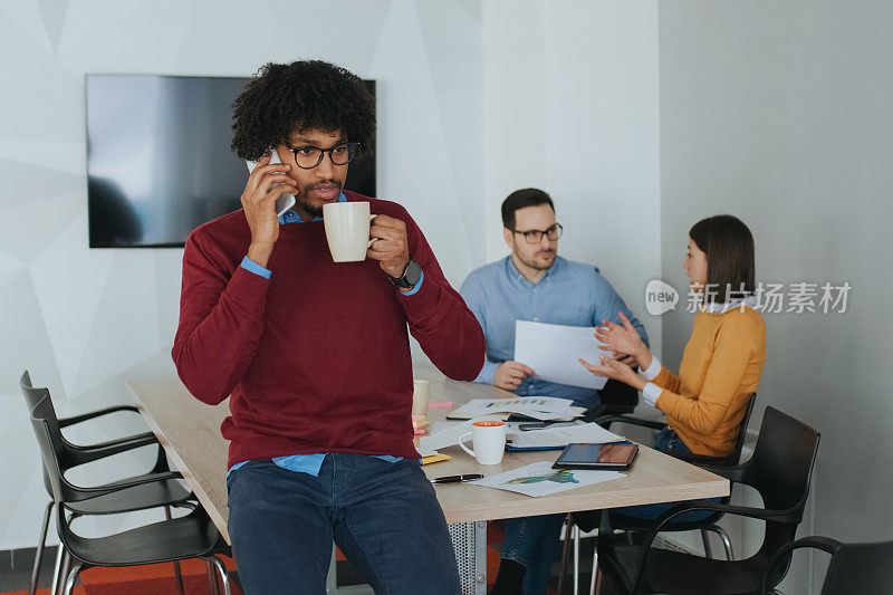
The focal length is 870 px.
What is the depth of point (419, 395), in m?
2.205
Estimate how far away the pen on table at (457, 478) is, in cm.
173.5
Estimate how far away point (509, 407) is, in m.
2.426
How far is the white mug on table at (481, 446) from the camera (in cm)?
185.4
